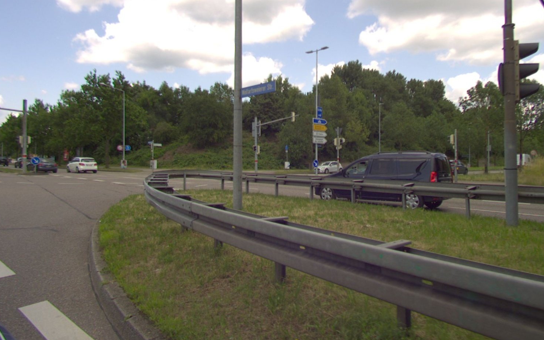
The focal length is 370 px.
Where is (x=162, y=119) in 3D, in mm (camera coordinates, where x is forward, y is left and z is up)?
(67127, 19627, 8951)

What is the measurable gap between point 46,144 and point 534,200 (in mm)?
80221

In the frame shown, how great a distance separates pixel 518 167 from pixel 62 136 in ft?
208

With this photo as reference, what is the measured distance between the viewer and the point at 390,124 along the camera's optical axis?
58.6m

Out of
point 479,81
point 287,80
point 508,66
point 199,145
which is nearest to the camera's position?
point 508,66

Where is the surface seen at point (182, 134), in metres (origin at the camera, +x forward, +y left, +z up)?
(54.42, 12.99, 5.06)

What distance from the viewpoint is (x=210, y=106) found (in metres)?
54.0

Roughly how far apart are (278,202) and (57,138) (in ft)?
224

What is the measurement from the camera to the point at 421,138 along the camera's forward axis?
199 feet

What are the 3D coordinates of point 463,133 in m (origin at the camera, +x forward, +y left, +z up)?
(74.01, -39.77, 7.35)

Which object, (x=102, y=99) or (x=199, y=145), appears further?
(x=199, y=145)

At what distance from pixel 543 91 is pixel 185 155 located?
44.8 m

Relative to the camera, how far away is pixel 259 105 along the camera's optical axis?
6136cm

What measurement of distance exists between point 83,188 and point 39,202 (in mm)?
5991

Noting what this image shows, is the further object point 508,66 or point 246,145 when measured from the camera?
point 246,145

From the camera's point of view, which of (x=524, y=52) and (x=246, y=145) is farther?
(x=246, y=145)

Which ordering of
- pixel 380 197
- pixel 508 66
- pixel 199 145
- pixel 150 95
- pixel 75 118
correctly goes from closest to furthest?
pixel 508 66 < pixel 380 197 < pixel 75 118 < pixel 199 145 < pixel 150 95

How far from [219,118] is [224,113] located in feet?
3.03

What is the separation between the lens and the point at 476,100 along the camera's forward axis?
30529 mm

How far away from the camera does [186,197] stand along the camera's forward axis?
10.9 meters

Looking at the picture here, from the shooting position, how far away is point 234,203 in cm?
930

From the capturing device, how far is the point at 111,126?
163 feet

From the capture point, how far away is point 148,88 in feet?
244
